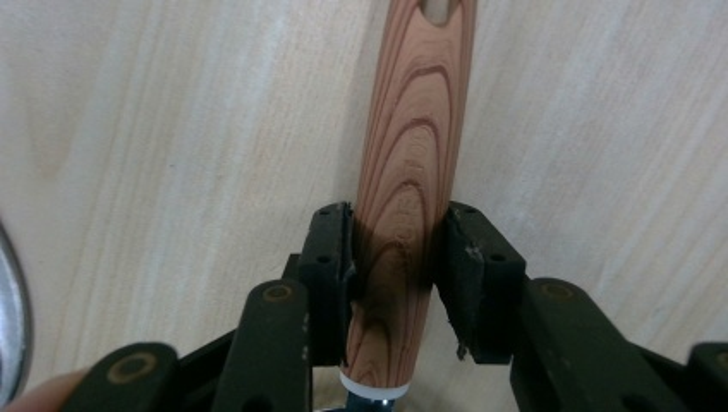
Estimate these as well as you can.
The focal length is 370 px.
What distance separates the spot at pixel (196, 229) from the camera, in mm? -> 109mm
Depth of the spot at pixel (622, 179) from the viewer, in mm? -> 106mm
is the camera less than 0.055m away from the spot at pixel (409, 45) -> No
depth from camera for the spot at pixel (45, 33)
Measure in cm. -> 9.7cm
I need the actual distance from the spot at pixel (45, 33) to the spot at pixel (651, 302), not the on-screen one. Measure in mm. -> 189mm
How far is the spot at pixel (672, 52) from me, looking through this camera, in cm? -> 9.8cm
